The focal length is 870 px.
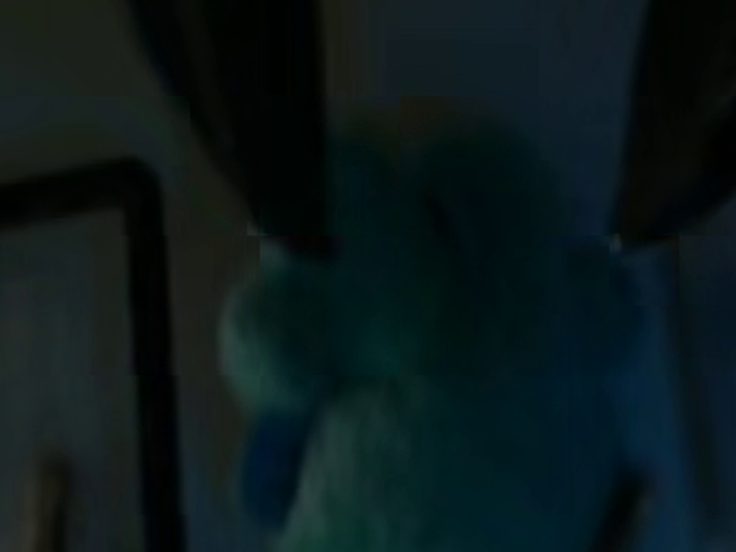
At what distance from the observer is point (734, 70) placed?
7.7cm

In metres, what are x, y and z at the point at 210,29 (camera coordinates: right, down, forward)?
(-0.013, -0.021, 0.077)

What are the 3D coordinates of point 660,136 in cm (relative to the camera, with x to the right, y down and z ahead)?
(3.1, -1.5, 9.2)

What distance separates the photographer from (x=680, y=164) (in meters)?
0.09

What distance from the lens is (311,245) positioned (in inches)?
4.18

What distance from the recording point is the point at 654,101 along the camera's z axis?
95 mm

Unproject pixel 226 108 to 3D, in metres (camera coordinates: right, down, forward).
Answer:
(-0.013, -0.016, 0.084)

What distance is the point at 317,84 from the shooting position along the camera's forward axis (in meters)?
0.10

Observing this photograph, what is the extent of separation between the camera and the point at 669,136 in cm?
9.0

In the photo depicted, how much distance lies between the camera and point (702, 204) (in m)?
0.09

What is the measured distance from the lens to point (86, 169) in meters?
0.22

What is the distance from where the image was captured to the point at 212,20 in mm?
76
